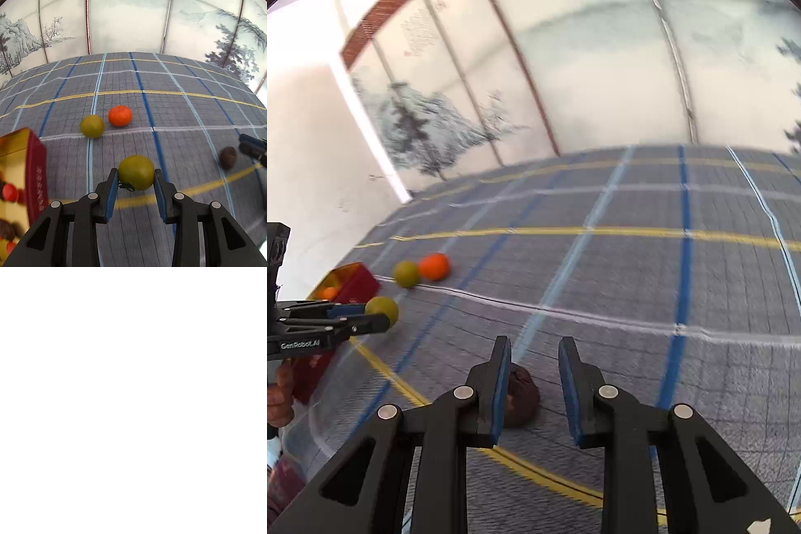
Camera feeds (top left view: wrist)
distance from the green fruit @ [136, 172] to the orange @ [119, 115] is roughly 108 millimetres
The estimated depth of point [72, 140] from the camera is 186 millimetres.
Measured from the camera, the green fruit @ [136, 172] is 102 millimetres away.
Looking through the camera, point [64, 139] is about 186 millimetres away.
Out of point [108, 103] and the orange @ [119, 115], the one further from the camera is point [108, 103].
Between point [69, 139] and point [151, 63], the lens is nearest to point [69, 139].
Going straight from point [64, 139] to point [108, 103] covers 109 millimetres.
